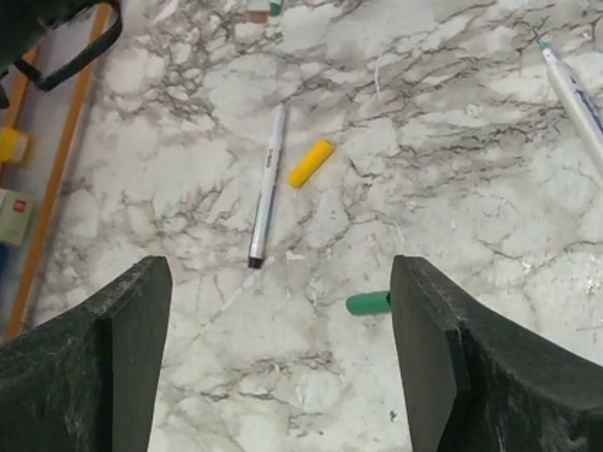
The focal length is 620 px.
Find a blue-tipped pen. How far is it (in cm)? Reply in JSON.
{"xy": [593, 128], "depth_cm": 31.0}
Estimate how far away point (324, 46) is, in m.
0.466
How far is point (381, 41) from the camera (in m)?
0.430
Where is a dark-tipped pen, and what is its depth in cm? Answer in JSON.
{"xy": [268, 189], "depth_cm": 45.7}
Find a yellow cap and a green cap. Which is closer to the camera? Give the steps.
Yellow cap: at (310, 163), depth: about 43.3 cm
Green cap: at (367, 303), depth: about 37.2 cm
Compare the depths: 37.2 < 43.3
Closer to the camera: green cap
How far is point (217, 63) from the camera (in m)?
0.551
